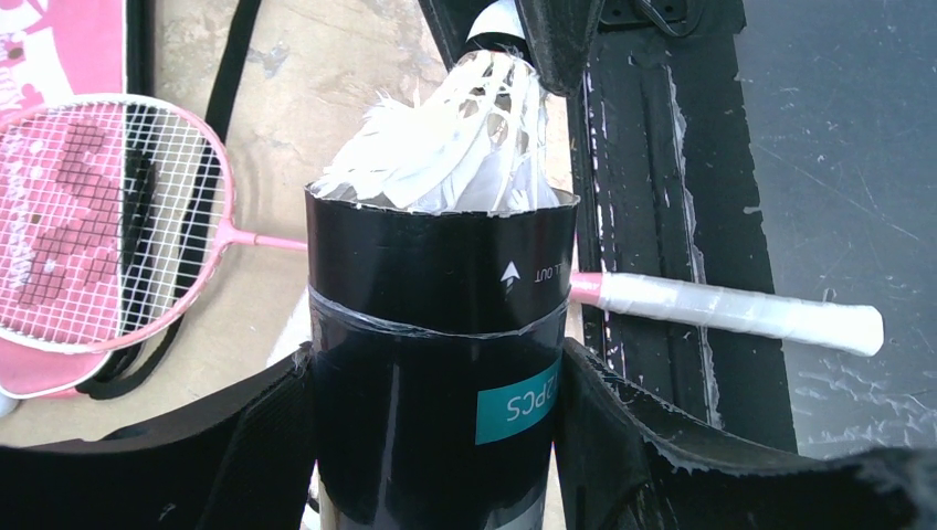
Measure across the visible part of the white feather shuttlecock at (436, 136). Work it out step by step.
Actual size ~ 4.7 cm
Edges: (342, 147), (544, 124)
Apparent size = sqrt((544 - 342)**2 + (147 - 124)**2) = 203 px
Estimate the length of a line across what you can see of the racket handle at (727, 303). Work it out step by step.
Actual size ~ 2.5 cm
Edges: (724, 329), (730, 289)
Apparent size = sqrt((730 - 724)**2 + (329 - 289)**2) = 40 px
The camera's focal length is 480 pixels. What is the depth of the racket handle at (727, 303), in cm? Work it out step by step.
Depth = focal length * actual size / apparent size = 480 * 2.5 / 40 = 30.0 cm
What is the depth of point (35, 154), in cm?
37.0
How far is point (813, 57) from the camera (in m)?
0.349
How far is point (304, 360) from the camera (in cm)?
12.0
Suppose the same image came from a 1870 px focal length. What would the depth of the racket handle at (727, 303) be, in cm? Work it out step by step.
Depth = focal length * actual size / apparent size = 1870 * 2.5 / 40 = 116.9 cm
